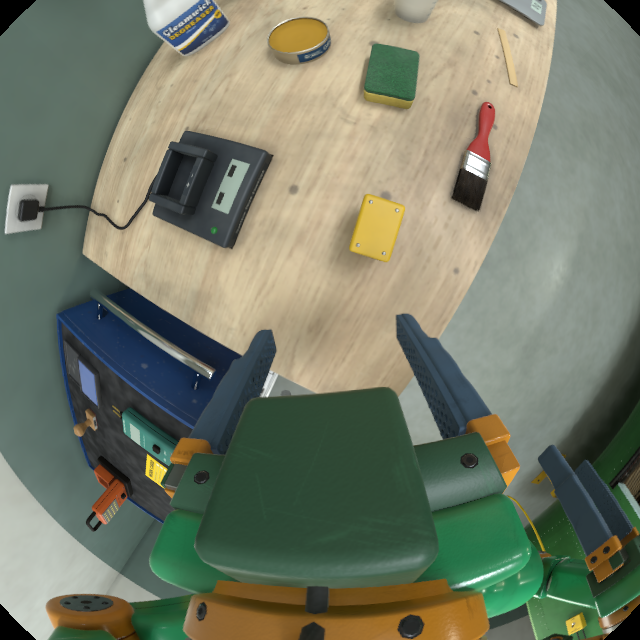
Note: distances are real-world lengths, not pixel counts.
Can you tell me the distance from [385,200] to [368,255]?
0.185 ft

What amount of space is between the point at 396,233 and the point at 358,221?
0.124 feet

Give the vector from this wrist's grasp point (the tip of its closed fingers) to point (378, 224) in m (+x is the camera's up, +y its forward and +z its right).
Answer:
(0.099, 0.060, 0.046)

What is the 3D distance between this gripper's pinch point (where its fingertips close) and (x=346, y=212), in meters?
0.202

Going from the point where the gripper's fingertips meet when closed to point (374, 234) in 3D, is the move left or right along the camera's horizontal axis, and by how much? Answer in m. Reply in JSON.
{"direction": "right", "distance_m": 0.042}

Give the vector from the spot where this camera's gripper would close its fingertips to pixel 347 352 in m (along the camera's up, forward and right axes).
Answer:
(-0.037, 0.195, 0.029)

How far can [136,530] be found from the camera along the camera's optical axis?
1168 mm

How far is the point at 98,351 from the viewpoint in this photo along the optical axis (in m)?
0.370

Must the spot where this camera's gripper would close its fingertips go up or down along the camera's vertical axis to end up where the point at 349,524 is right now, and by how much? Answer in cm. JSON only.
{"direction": "down", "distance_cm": 1.6}

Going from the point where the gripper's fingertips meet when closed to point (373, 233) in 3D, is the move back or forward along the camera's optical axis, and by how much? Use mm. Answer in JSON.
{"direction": "forward", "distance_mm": 63}

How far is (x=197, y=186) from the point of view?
0.272 meters

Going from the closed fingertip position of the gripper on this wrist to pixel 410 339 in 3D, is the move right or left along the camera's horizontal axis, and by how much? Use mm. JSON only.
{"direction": "right", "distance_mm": 38}

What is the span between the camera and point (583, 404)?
47.85 inches

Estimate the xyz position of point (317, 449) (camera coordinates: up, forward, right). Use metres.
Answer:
(-0.020, 0.036, 0.000)

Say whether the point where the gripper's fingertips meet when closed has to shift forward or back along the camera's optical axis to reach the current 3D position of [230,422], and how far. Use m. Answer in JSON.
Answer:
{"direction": "back", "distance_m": 0.077}

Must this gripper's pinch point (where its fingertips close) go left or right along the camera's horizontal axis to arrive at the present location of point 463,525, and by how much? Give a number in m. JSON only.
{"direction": "right", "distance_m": 0.018}

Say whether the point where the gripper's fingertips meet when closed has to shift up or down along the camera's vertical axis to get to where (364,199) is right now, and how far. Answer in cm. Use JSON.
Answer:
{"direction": "up", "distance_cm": 12.3}

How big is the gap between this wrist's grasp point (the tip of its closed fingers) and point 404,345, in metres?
0.047

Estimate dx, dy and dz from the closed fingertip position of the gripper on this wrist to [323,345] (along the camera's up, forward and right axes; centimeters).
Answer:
(-2.7, 19.6, -0.5)
